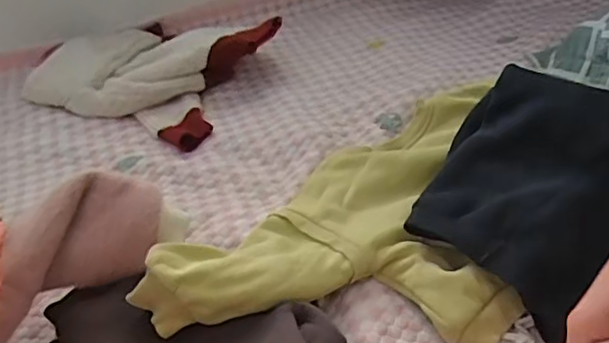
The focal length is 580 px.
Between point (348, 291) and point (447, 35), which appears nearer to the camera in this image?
point (348, 291)

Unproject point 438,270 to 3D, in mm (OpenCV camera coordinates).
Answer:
(131, 97, 564)

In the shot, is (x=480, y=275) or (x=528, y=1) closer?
(x=480, y=275)

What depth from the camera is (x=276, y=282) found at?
21.79 inches

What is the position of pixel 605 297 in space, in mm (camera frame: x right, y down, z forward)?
(183, 77, 349)

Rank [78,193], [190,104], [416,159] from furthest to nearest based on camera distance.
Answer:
1. [190,104]
2. [416,159]
3. [78,193]

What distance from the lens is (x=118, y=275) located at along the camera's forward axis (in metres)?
0.58

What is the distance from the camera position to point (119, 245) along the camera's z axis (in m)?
0.58

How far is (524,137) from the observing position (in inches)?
26.99

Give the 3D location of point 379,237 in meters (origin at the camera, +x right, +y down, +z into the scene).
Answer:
(0.080, 0.071, 0.622)

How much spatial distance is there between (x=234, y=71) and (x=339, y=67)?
186 mm

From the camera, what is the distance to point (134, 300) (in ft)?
1.79

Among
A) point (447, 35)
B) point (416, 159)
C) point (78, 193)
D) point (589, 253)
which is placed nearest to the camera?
point (589, 253)

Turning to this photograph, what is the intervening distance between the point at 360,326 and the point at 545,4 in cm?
92.7

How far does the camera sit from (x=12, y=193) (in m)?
0.82

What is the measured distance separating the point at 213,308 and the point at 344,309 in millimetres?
141

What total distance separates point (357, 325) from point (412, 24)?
745mm

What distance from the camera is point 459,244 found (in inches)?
22.67

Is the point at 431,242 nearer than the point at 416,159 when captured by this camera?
Yes

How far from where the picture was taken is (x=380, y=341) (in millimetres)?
552

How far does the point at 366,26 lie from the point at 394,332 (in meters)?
0.73

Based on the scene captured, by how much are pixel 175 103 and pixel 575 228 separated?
0.64 meters

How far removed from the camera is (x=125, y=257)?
577 millimetres
